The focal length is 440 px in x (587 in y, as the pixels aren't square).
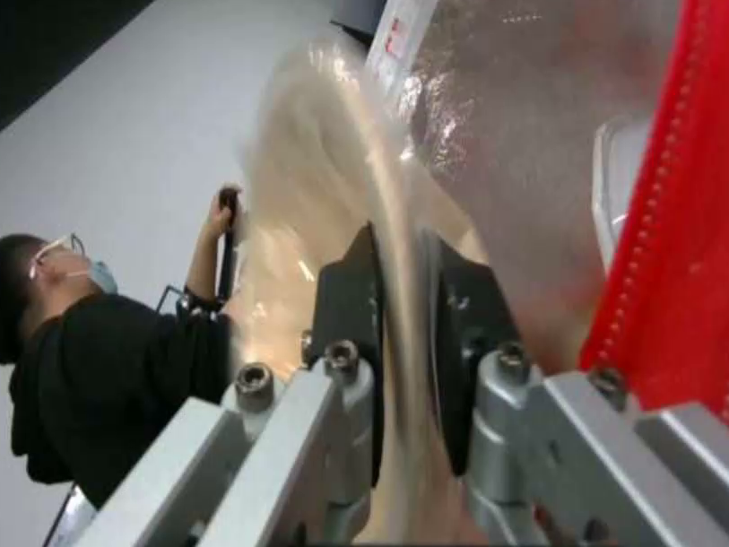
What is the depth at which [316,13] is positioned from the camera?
4.476 metres

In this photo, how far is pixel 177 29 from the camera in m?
3.817

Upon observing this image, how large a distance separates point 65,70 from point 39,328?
10.671 ft

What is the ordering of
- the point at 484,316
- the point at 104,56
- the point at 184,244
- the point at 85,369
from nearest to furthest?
the point at 484,316
the point at 85,369
the point at 184,244
the point at 104,56

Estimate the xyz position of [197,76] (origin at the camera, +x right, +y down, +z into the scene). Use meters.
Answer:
(-1.419, -1.257, 3.657)

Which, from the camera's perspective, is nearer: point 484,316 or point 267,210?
point 484,316

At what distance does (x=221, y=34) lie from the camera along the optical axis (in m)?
3.955

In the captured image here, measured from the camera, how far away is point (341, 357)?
93 mm

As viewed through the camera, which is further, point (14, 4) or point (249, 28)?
point (249, 28)

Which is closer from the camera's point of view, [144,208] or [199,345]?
[199,345]

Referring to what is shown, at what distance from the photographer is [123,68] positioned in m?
3.461

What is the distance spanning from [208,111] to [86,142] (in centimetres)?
90.2

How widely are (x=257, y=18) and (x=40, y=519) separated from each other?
3.507 metres

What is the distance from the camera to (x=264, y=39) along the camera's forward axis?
4.095 meters

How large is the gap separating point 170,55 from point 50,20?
868 mm

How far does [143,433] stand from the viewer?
0.696m

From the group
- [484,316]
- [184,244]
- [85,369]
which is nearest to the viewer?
[484,316]

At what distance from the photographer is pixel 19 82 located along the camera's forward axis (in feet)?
9.883

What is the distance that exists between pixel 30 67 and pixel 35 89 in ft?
0.453

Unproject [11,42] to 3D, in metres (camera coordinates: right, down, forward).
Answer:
(-2.551, -1.251, 3.056)

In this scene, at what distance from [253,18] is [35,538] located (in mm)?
3546

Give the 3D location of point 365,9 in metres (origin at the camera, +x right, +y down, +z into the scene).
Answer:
(0.004, -0.789, 1.718)

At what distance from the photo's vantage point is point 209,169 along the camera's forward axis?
10.852ft
